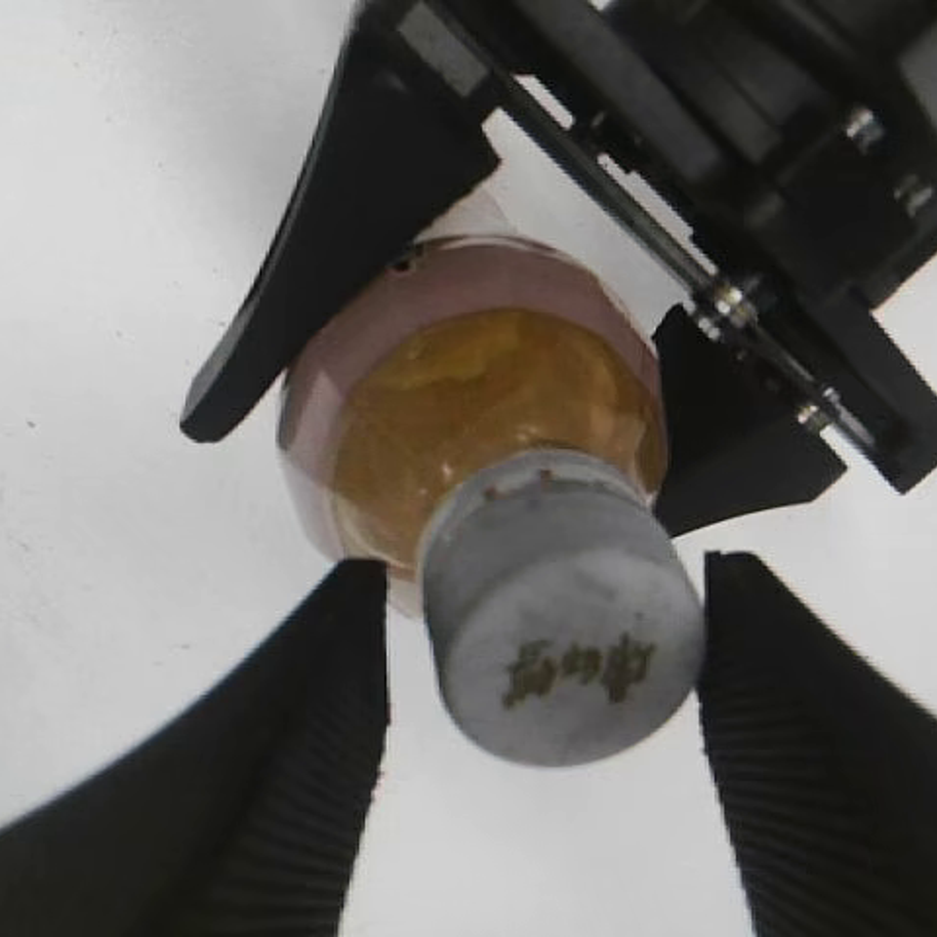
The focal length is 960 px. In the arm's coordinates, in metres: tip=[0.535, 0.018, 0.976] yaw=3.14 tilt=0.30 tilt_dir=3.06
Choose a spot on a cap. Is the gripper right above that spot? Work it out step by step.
Cap: pixel (551, 635)
Going straight down, the gripper lands at: (552, 634)
Error right in the picture ≈ -0.005 m
Error up in the picture ≈ 0.013 m
Picture right, in the arm's axes = (cos(yaw), sin(yaw)) = (cos(3.14), sin(3.14)) = (-1.000, 0.002)
Picture up, in the arm's axes = (-sin(yaw), cos(yaw)) = (-0.002, -1.000)
Move = error right × picture right + error up × picture up = -0.005 × (-1.000, 0.002) + 0.013 × (-0.002, -1.000) = (0.005, -0.013) m
Goal = tip + move = (0.535, 0.018) + (0.005, -0.013) = (0.540, 0.005) m
Distance to move = √(0.005² + (-0.013)²) = 0.014 m
Lined up (within 0.02 m)? 0.014 < 0.02, so yes
